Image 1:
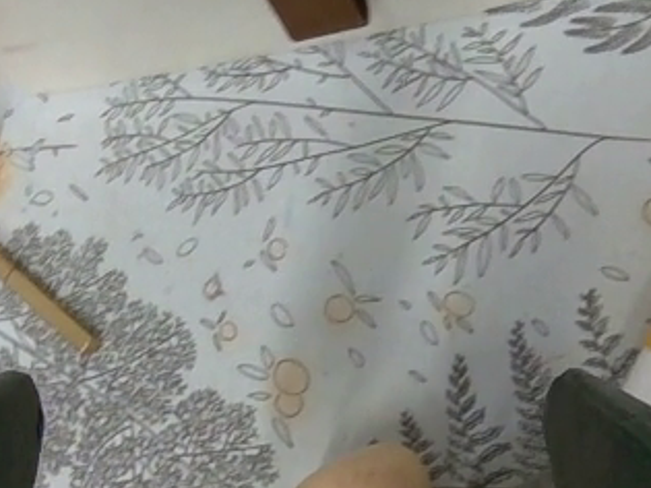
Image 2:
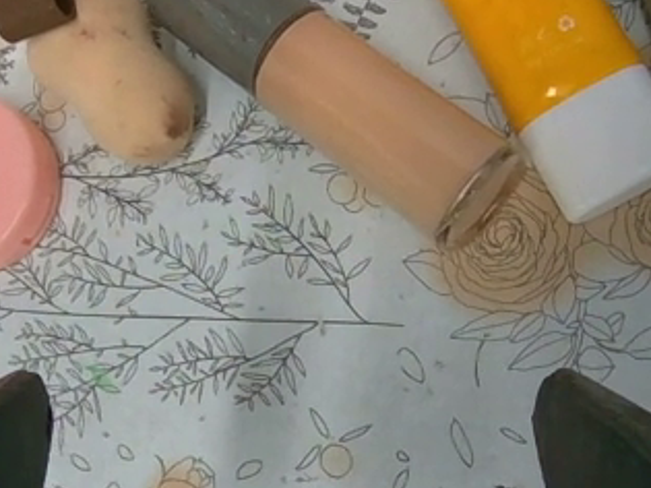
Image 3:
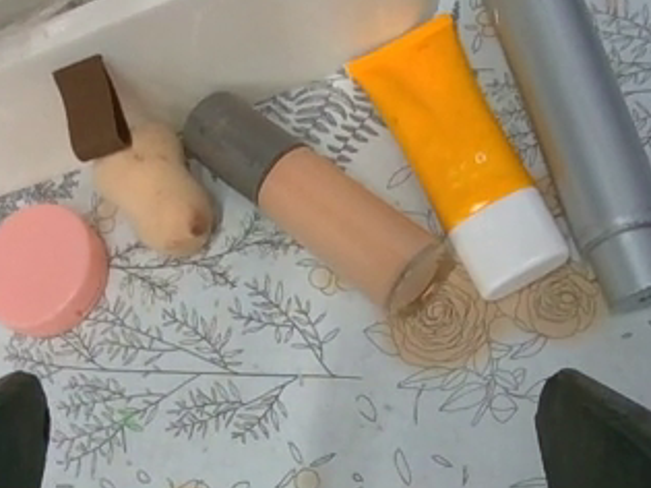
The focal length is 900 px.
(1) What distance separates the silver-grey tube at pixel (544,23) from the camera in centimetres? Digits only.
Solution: 32.0
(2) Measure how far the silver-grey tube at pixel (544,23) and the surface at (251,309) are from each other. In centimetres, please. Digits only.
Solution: 15.0
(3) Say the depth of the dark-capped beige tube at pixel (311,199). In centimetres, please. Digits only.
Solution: 32.5
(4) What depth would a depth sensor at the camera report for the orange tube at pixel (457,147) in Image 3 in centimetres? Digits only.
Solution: 32.6
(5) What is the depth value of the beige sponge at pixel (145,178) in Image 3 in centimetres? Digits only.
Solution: 34.2
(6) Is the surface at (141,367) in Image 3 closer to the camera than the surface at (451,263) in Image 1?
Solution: no
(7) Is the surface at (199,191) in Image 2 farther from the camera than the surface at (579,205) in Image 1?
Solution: yes
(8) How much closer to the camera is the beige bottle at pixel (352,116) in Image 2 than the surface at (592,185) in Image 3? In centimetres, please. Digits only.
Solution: 6.4
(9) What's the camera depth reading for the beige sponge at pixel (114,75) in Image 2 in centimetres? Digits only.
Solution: 25.0
